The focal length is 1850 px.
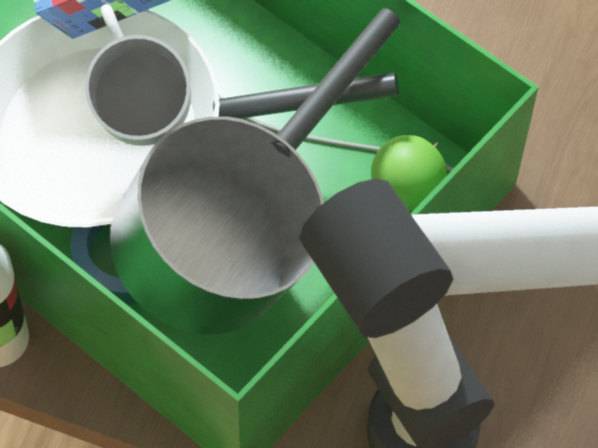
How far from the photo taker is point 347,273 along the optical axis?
49.55 inches

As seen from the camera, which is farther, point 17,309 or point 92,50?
point 92,50

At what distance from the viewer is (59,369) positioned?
1.680 metres

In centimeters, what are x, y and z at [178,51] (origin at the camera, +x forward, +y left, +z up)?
(176.7, 11.4, 16.4)

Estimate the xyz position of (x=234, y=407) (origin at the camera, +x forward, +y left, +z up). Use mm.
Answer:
(1500, 52, -149)

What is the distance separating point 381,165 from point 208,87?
0.180 m

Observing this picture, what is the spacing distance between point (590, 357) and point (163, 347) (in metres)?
0.417

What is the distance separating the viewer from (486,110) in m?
1.716

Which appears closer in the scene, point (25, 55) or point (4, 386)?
point (4, 386)

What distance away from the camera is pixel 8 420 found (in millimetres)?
2376

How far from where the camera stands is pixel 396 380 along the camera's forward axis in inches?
57.87

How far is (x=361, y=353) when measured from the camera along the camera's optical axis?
169.3 centimetres

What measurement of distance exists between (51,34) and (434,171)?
39.5cm

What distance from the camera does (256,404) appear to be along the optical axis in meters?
1.530

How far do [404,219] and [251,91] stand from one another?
0.583 metres

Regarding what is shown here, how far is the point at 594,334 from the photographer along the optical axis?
1706mm

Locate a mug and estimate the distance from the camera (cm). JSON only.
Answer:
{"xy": [137, 86], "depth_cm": 167.1}

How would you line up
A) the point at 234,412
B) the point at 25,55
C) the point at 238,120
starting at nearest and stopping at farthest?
the point at 234,412 → the point at 238,120 → the point at 25,55
